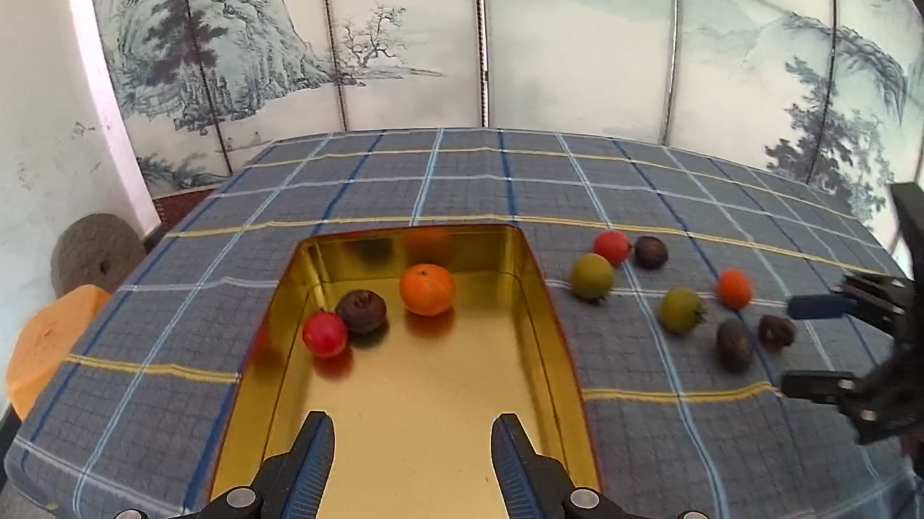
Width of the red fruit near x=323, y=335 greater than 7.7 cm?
No.
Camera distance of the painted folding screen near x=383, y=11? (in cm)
About 83.7 cm.
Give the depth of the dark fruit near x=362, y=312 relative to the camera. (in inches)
About 11.0 in.
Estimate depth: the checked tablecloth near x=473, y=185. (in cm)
About 46.2 cm.
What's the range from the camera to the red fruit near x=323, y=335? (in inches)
About 10.3 in.
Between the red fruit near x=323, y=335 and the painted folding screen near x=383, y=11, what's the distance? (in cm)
About 101.9 cm.
